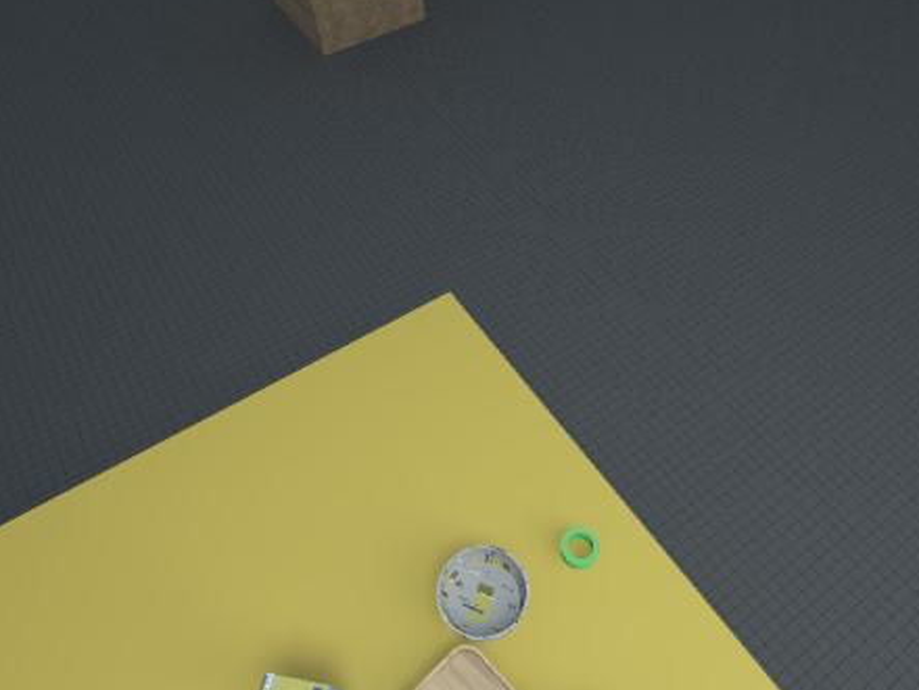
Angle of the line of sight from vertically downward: 35 deg
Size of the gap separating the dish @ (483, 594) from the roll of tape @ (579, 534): 2.1 inches
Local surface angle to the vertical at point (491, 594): 90 deg
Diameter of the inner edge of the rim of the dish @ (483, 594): 3.9 inches
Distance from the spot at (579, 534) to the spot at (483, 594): 5.4 inches
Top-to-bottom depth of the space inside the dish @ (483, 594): 1.3 inches
